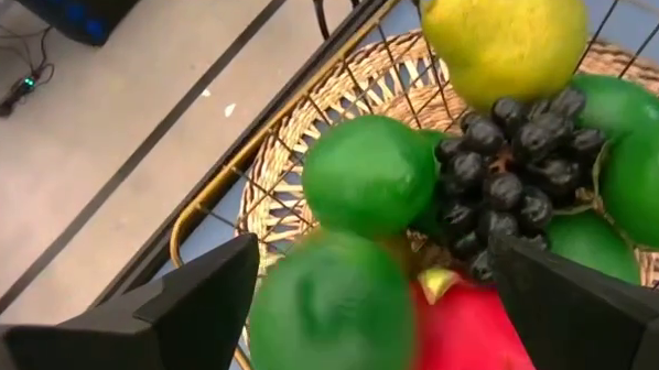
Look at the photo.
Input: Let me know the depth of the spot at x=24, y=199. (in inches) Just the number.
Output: 65.9
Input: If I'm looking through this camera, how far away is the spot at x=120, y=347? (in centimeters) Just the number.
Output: 5.2
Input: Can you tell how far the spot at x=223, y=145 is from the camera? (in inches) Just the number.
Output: 57.2
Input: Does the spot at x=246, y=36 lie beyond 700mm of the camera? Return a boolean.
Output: true
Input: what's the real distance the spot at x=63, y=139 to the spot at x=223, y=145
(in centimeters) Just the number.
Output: 90.8
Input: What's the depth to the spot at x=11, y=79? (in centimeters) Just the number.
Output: 204.9
